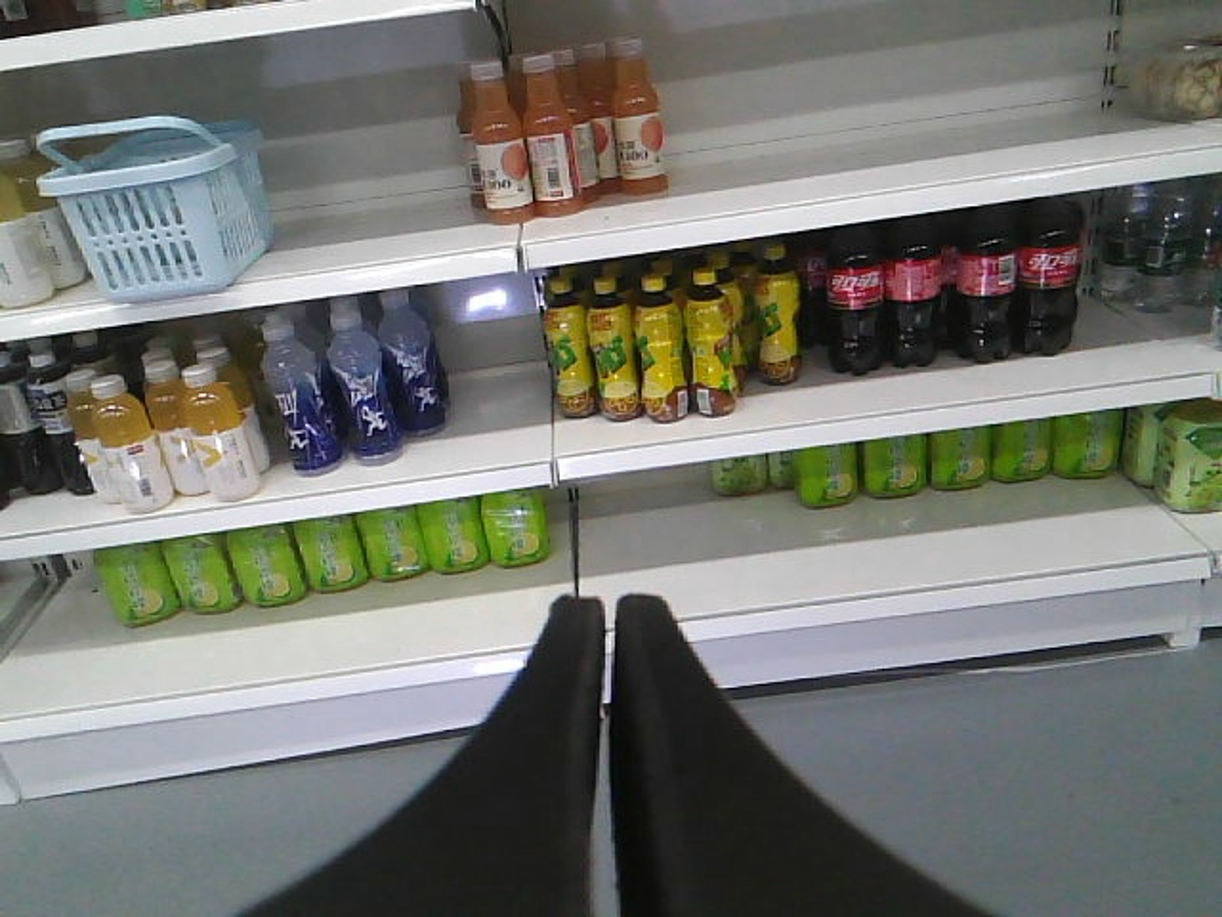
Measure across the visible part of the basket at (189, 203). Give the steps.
Real span: about 25.3 cm
Edges: (65, 218), (266, 194)
Span in the image = sqrt((266 - 65)^2 + (218 - 194)^2) = 202 px
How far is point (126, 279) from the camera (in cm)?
110.5
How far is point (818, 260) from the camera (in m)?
1.371
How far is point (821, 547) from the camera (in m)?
1.447
